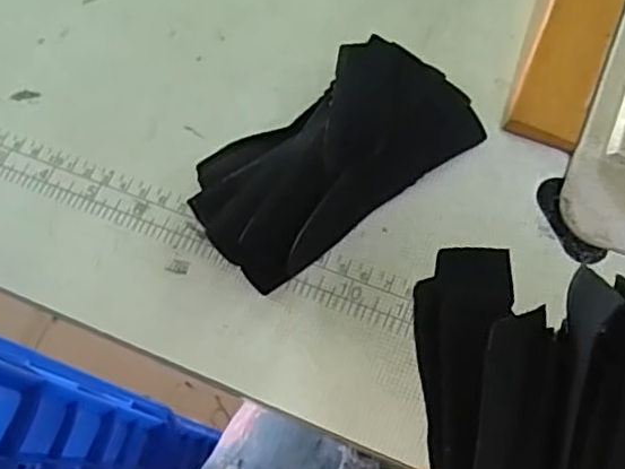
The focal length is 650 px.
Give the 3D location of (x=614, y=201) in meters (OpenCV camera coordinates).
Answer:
(0.130, -0.014, 0.276)

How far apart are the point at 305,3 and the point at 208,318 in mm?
167

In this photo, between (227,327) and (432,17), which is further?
(432,17)

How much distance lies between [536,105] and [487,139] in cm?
2.6

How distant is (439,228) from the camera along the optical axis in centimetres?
28.3

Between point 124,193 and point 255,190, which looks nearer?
point 255,190

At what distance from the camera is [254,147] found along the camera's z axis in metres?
0.284

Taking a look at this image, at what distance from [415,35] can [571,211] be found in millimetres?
116

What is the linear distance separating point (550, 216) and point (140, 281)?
183mm

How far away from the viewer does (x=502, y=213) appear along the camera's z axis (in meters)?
0.283

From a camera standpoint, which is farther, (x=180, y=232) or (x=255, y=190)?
(x=180, y=232)

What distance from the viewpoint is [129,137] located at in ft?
1.031

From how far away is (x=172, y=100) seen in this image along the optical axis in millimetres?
320

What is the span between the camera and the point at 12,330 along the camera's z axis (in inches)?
44.67

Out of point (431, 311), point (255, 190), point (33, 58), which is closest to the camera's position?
point (431, 311)

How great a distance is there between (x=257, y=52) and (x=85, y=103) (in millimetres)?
87

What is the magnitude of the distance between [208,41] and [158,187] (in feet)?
0.271

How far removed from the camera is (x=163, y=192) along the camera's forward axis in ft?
1.003

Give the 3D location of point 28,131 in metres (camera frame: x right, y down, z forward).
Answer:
(-0.138, -0.050, 0.323)

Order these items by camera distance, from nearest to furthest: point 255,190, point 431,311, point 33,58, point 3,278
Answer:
point 431,311 → point 255,190 → point 3,278 → point 33,58

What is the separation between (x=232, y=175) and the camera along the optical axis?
0.276m

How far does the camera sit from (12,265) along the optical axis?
0.297 metres

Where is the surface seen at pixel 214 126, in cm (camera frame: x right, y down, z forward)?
(-4.7, -5.2, 31.5)
